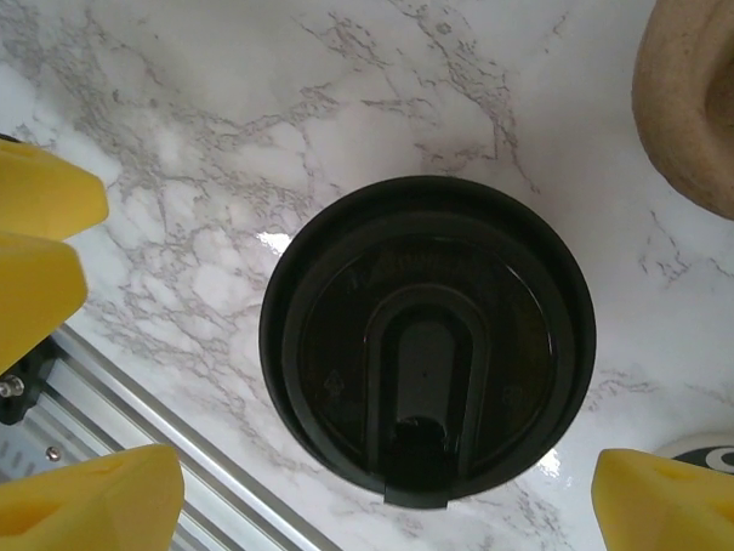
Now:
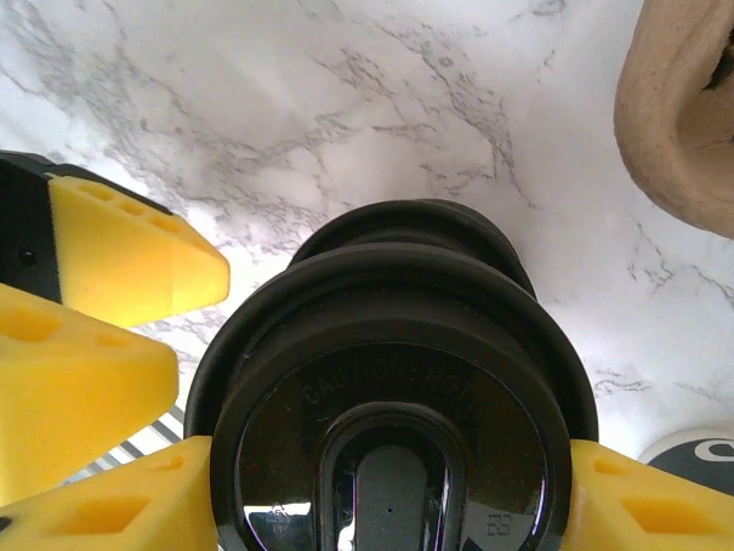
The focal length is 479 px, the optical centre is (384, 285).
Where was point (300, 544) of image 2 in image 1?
moved
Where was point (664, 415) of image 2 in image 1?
[672, 420]
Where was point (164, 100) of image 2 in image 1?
[137, 69]
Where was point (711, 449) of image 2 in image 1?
[724, 458]
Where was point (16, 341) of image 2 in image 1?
out of view
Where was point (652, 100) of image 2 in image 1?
[680, 66]
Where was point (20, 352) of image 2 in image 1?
out of view
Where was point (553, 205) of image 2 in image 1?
[559, 190]
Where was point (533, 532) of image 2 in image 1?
moved
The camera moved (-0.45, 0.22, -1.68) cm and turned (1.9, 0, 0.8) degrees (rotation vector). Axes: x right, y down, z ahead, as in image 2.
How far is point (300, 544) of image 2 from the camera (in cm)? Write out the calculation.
In image 1: it moved, so can't triangulate
Depth by eye ~ 9.1 cm
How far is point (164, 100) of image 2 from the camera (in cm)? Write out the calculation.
In image 1: (137, 69)
Lens distortion: small
Without the rotation = (137, 69) rotated by (-1.9, 0, -0.8) degrees = (138, 91)
Disparity in x = 138 - 164 = -26 px
Pixels from centre = 138 - 384 = -246 px
Depth = (focal length * move right - pixels from centre * move ahead) / disparity = (479 * (-0.45) - (-246) * (-1.68)) / (-26) = (-215.55 - 413.28) / (-26) = -628.83 / (-26) = 24.2 cm
